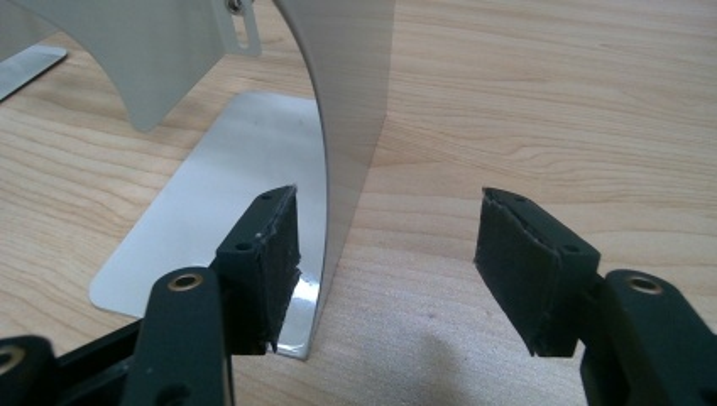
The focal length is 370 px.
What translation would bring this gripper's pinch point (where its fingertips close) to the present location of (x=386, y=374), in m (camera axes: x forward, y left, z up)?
(0.002, 0.000, -0.047)

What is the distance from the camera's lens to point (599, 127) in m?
0.197

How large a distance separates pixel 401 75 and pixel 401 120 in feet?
0.155

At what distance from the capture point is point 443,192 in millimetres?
165

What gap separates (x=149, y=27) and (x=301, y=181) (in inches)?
4.19

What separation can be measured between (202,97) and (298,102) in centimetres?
5.7

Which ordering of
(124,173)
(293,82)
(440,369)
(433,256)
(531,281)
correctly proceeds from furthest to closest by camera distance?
(293,82) → (124,173) → (433,256) → (440,369) → (531,281)

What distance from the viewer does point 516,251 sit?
83 millimetres

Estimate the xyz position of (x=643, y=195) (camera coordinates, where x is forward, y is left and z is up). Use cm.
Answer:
(16.5, -12.9, 0.3)

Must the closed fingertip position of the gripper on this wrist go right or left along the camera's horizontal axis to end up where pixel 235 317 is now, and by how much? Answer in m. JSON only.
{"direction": "left", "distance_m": 0.033}

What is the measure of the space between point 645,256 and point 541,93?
0.114 meters

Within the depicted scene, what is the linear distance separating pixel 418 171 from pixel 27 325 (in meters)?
0.160

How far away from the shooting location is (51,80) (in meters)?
0.224

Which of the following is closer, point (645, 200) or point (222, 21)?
point (645, 200)

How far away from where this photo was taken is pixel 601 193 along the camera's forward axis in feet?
0.543

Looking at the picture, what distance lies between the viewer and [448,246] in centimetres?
14.6

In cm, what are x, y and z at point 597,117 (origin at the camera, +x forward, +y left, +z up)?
(20.3, -13.3, 4.7)

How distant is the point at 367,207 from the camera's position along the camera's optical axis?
6.26 inches

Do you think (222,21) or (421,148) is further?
(222,21)

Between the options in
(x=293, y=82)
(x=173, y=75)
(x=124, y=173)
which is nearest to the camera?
(x=124, y=173)

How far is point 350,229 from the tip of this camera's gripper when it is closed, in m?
0.041

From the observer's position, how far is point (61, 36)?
0.263m

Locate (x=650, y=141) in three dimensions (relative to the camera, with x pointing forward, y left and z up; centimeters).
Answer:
(19.0, -15.2, 3.2)

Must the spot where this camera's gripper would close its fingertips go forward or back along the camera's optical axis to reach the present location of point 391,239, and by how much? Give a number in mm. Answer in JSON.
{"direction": "forward", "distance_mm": 36}

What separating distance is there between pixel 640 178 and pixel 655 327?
0.151 metres

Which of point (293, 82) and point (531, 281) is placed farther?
point (293, 82)

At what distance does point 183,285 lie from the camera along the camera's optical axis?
6.6cm
